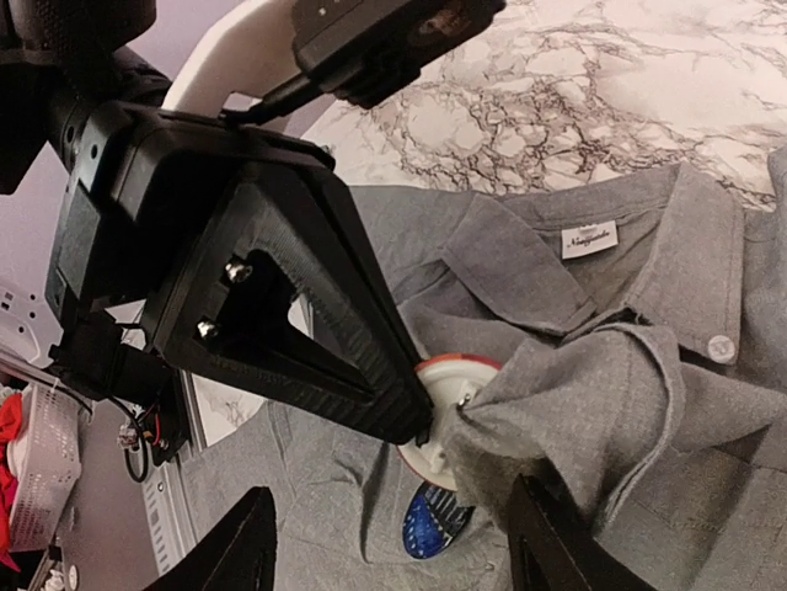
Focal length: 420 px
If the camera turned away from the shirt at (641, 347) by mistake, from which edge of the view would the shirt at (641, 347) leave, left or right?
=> right
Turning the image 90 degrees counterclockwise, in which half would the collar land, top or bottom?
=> top
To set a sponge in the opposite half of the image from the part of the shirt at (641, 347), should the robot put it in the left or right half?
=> left
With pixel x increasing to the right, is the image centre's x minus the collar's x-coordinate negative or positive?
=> negative
